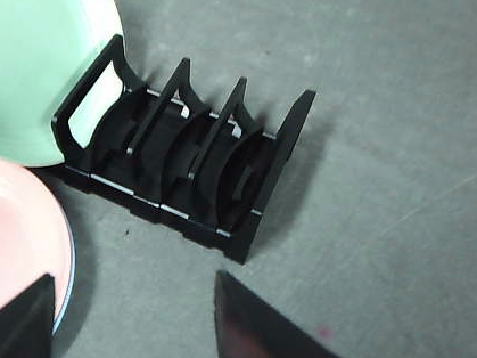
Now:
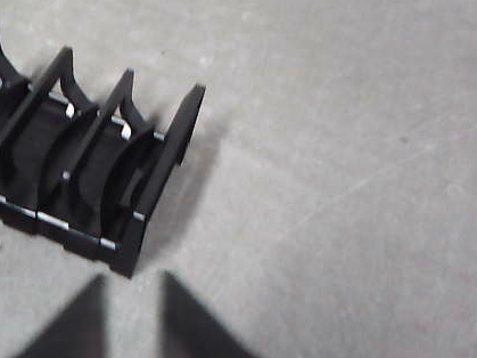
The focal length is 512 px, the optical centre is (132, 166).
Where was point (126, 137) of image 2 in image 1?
[237, 136]
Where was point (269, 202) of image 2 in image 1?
[373, 196]
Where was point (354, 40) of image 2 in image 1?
[464, 33]
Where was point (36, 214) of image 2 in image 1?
[160, 206]
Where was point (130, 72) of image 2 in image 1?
[243, 80]
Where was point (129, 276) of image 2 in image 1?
[241, 262]
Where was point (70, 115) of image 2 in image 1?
[185, 116]
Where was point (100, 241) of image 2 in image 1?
[217, 231]
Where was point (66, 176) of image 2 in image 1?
[191, 176]
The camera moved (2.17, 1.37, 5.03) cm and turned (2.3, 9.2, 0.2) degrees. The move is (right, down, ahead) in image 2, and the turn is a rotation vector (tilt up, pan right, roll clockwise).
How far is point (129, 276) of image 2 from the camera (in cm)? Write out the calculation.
Same point in image 1: (241, 262)
Lens distortion: small
Without the rotation = (241, 262) rotated by (-2.3, -9.2, -0.2) degrees = (158, 281)
Parallax in x = 158 − 129 = 29 px
Pixels from centre = 158 − 132 = 26 px
Depth = (focal length × move right − pixels from centre × move ahead) / parallax = (512 × 2.17 − 26 × 5.03) / 29 = (1111.04 − 130.78) / 29 = 980.26 / 29 = 33.8 cm
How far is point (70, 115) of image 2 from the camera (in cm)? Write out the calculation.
Same point in image 1: (185, 116)
Lens distortion: small
Without the rotation = (185, 116) rotated by (-2.3, -9.2, -0.2) degrees = (102, 137)
Parallax in x = 102 − 70 = 32 px
Pixels from centre = 102 − 132 = -30 px
Depth = (focal length × move right − pixels from centre × move ahead) / parallax = (512 × 2.17 − (-30) × 5.03) / 32 = (1111.04 − (-150.9)) / 32 = 1261.94 / 32 = 39.4 cm
